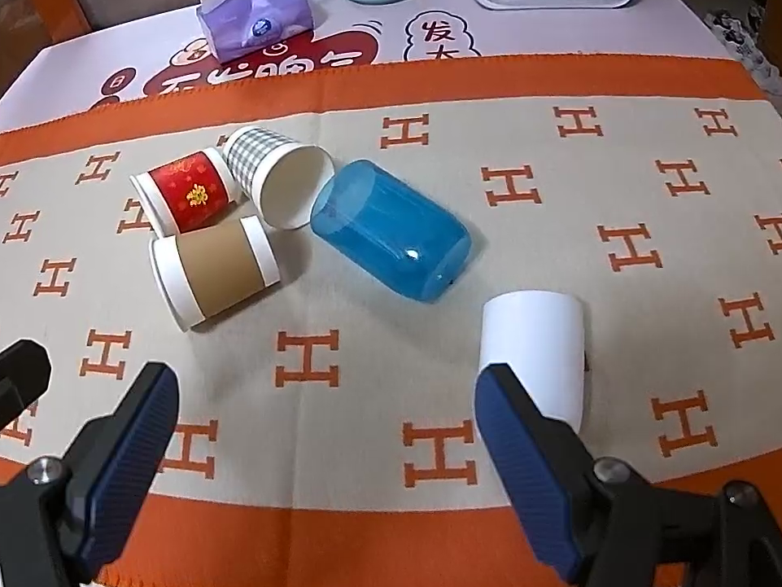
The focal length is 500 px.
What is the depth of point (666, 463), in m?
0.240
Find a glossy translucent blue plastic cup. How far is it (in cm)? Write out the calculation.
Position in the image: (367, 215)
Edges: (365, 270), (417, 191)
Span in pixels = √((417 − 365)² + (270 − 191)²) = 95 px
Real span ≈ 6.5 cm
Depth = focal length × real span ÷ span in pixels = 500 × 6.5 ÷ 95 = 34.2 cm
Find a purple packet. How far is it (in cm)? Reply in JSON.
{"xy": [259, 16], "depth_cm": 57.3}
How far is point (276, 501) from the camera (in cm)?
28.3
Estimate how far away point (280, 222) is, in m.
0.402
